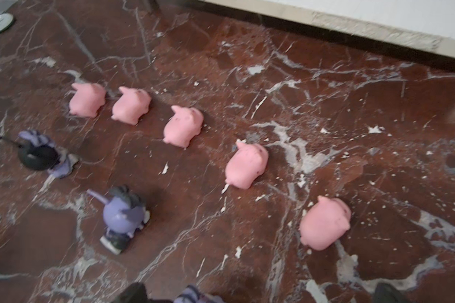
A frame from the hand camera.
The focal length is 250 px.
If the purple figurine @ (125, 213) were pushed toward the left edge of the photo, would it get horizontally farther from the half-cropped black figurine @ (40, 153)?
no
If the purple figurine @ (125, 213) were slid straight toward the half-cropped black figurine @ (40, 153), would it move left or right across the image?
left
